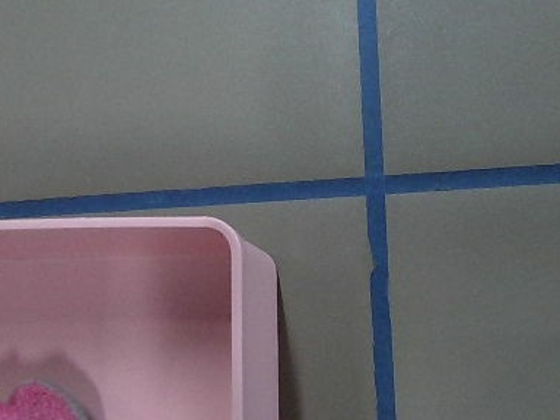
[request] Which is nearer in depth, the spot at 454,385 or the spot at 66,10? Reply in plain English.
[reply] Between the spot at 66,10 and the spot at 454,385, the nearer to the camera turns out to be the spot at 454,385.
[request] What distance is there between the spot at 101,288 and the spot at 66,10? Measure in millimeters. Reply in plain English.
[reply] From the spot at 101,288 to the spot at 66,10 it is 162 millimetres.
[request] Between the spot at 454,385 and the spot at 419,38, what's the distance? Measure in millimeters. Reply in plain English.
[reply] The direct distance between the spot at 454,385 and the spot at 419,38 works out to 185 millimetres.
